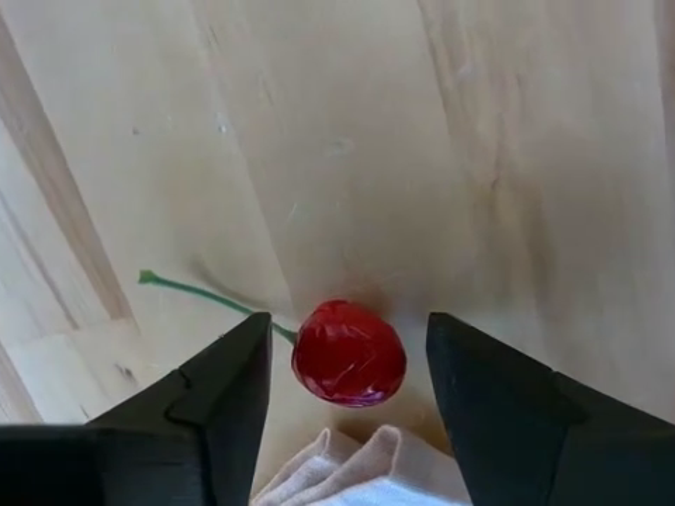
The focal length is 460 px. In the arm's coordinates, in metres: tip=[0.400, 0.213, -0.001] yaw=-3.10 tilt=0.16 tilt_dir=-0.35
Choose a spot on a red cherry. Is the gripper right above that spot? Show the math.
Red cherry: at (349, 353)
Where the gripper would land: (359, 338)
Gap right in the image ≈ -0.002 m
Gap up in the image ≈ -0.001 m
Image right, in the arm's axes = (cos(yaw), sin(yaw)) = (cos(-3.10), sin(-3.10)) = (-0.999, -0.042)
Image up, in the arm's axes = (-sin(yaw), cos(yaw)) = (0.042, -0.999)
Move = gap right × image right + gap up × image up = -0.002 × (-0.999, -0.042) + (-0.001) × (0.042, -0.999) = (0.002, 0.001) m
Target = tip + move = (0.400, 0.213) + (0.002, 0.001) = (0.402, 0.214) m
Distance to move = √(0.002² + 0.001²) = 0.002 m
Lined up (within 0.02 m)? 0.002 < 0.02, so yes
